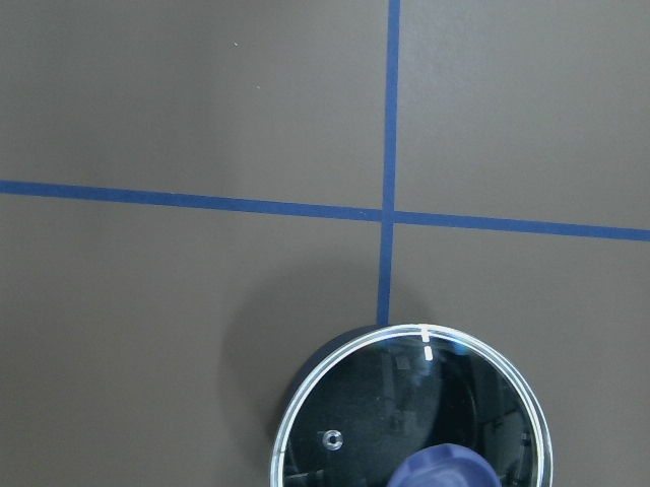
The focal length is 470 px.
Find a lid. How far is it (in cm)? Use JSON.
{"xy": [404, 390], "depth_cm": 35.8}
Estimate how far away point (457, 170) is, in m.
0.395
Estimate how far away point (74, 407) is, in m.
0.347
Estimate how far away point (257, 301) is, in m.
0.369
